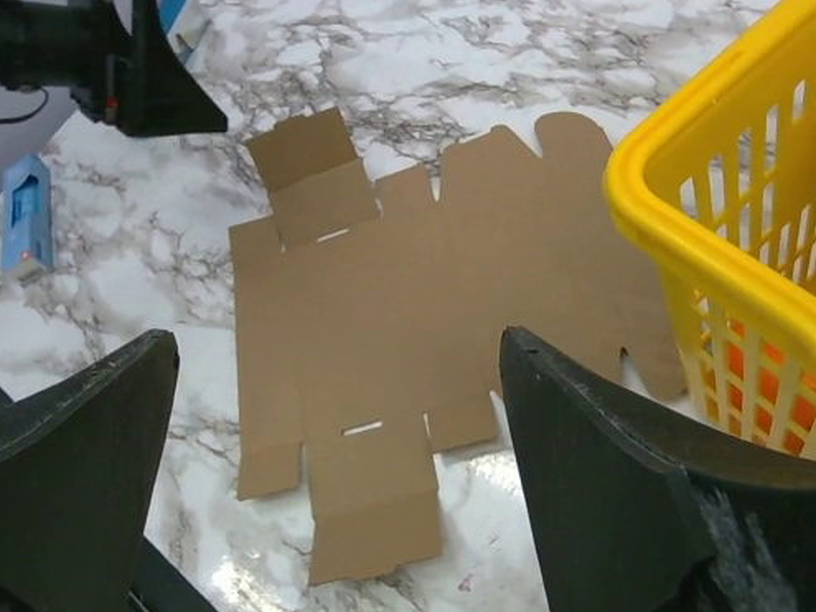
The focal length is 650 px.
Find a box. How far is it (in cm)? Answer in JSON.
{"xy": [25, 180], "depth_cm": 72.8}
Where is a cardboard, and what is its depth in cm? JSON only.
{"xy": [378, 296], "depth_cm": 51.8}
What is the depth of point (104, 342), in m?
0.60
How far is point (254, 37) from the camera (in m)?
0.76
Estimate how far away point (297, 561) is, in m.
0.43
